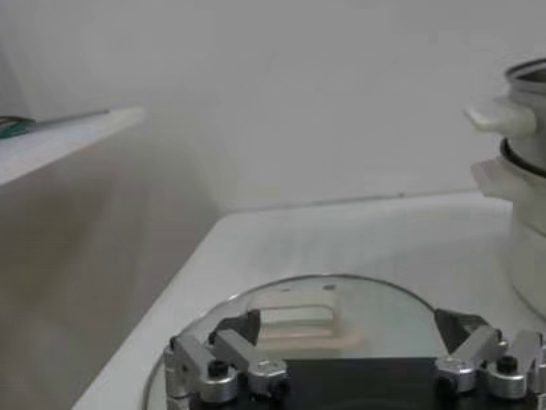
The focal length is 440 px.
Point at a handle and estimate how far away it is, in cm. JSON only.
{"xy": [500, 117], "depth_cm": 36.2}
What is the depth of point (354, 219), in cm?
69.0
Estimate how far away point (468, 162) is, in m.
0.714
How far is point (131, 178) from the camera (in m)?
0.787
